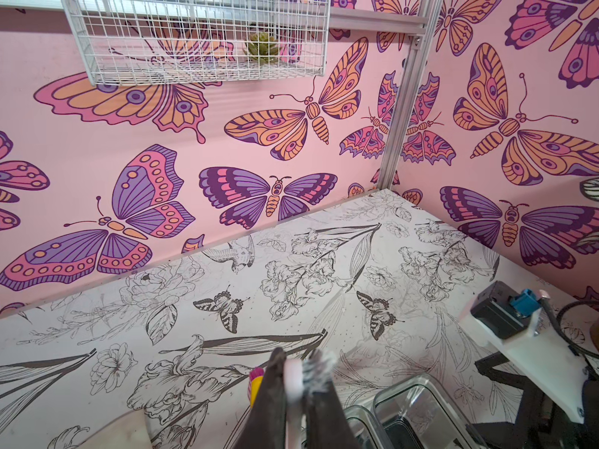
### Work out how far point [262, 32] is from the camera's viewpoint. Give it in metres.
0.41 metres

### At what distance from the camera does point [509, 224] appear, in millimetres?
579 millimetres

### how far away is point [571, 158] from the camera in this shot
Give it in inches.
18 inches

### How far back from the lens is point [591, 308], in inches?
19 inches

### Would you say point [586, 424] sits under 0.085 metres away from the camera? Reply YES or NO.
NO

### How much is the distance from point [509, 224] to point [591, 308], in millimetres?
192 millimetres

